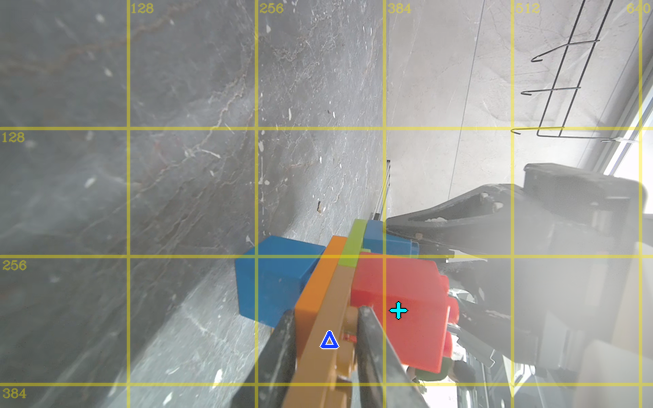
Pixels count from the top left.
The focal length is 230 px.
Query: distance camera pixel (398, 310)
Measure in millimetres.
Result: approx. 89 mm
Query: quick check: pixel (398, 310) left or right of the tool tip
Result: right
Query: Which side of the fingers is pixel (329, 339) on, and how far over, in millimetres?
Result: right: 1 mm
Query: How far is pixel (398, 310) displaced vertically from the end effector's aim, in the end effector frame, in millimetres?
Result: up: 10 mm
